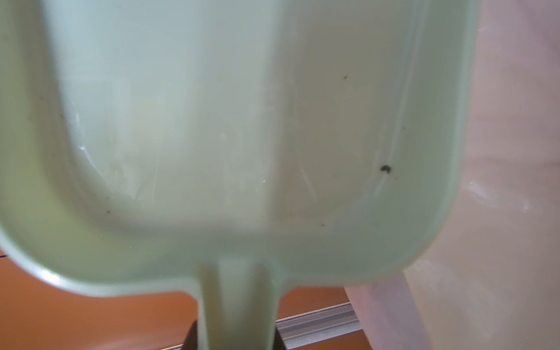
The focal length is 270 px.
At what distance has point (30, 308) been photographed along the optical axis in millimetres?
311

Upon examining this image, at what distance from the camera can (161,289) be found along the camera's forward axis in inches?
2.66

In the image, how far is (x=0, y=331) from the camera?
1.030 feet

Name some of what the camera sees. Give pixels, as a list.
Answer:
- dustpan [211,112]

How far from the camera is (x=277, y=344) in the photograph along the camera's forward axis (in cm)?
8.2

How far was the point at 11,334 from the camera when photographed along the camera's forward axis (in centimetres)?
32.6

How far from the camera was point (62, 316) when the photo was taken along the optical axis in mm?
342

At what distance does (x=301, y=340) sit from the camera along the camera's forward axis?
0.58 m
